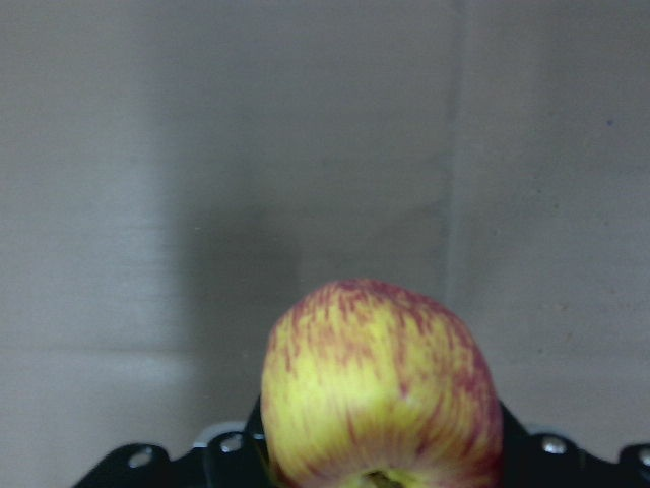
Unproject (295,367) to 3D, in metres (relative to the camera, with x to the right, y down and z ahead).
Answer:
(-0.009, 0.029, 0.111)

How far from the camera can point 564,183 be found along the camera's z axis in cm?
19.9

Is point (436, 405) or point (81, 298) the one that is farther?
point (81, 298)

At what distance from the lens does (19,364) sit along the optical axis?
0.228m

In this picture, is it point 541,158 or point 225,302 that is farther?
point 225,302

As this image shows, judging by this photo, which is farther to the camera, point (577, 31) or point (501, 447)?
point (577, 31)

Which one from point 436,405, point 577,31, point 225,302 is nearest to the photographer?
point 436,405

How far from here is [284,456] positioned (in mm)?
107

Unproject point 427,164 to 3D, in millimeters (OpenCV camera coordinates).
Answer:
(39, -33, 199)

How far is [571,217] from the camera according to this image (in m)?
0.202

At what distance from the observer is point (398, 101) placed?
194 millimetres

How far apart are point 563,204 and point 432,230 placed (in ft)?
0.184

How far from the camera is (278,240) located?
20.9 centimetres

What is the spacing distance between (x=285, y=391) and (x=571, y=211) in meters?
0.153

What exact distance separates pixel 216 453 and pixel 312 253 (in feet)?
0.377

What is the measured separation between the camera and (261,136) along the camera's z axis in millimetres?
199

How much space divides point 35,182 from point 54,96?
0.127 ft

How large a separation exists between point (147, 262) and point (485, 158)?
0.155 metres

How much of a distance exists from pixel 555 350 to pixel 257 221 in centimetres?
14.7

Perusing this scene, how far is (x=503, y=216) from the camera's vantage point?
0.203 m

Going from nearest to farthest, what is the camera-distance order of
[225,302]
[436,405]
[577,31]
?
[436,405]
[577,31]
[225,302]

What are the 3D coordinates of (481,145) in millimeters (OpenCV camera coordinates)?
(61, -40, 196)

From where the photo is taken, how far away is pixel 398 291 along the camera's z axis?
0.126 meters
